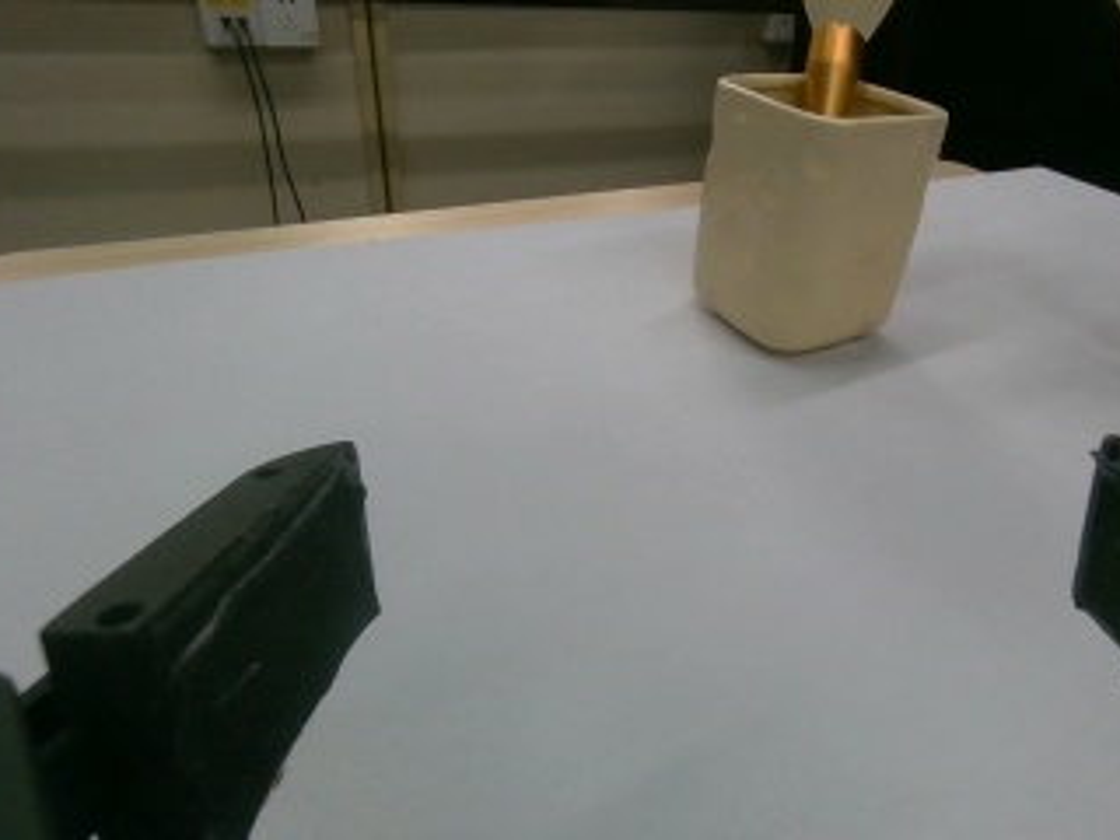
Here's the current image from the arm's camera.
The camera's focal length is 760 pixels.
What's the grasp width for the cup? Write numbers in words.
Ten centimetres
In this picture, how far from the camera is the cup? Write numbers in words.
Thirty-one centimetres
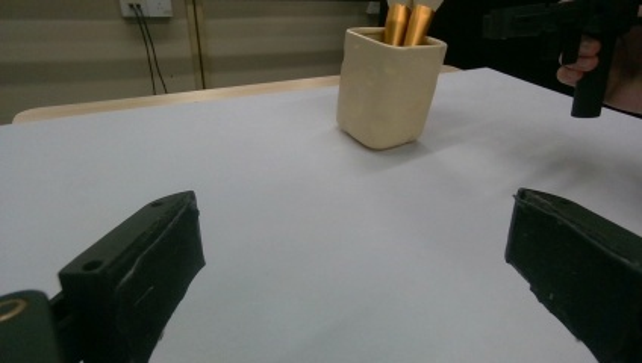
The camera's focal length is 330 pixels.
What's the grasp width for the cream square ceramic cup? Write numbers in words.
Ten centimetres
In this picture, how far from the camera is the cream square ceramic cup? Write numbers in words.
Thirty centimetres
